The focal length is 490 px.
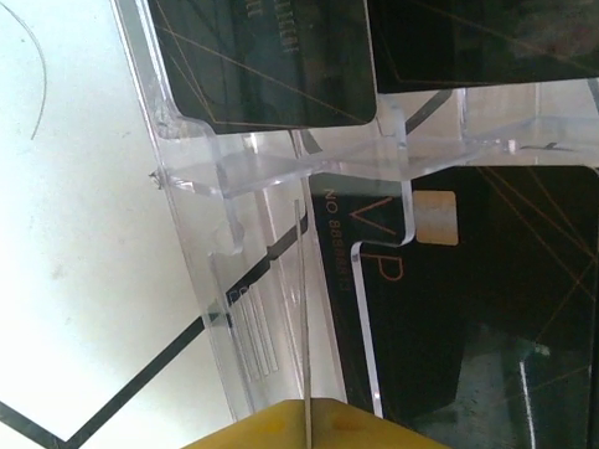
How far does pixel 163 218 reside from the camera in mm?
118

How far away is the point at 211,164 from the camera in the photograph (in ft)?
0.393

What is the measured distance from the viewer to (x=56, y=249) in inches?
4.31

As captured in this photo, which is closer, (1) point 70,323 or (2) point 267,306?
(1) point 70,323

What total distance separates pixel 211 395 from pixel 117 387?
0.026 metres

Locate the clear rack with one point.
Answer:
(199, 179)

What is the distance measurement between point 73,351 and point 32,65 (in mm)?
65

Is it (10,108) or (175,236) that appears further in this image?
(175,236)

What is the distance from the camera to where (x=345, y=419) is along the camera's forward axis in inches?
3.10

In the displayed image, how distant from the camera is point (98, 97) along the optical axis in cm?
10.6

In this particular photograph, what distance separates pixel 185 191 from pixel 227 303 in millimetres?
33

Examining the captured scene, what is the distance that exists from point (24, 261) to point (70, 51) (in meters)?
0.046

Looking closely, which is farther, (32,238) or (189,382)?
(189,382)

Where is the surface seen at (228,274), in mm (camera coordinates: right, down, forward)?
(-19, 13, 129)

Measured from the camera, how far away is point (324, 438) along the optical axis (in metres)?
0.072

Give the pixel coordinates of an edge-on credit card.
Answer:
(304, 315)

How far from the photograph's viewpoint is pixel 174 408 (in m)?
0.132

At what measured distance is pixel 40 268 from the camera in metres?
0.109

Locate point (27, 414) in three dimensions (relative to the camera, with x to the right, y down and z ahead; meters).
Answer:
(-0.066, 0.046, 0.115)
